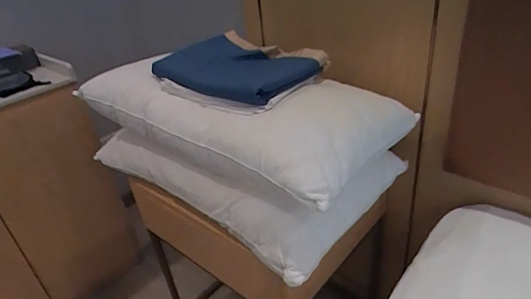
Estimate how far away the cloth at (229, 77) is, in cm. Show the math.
Endpoints: (151, 69), (328, 58)
Real size ~ 39.9 cm
Size in pixels = sqrt((328 - 151)**2 + (69 - 58)**2) = 177 px
Focal length ~ 380 px
Depth = focal length * real size / size in pixels = 380 * 39.9 / 177 = 85.7 cm
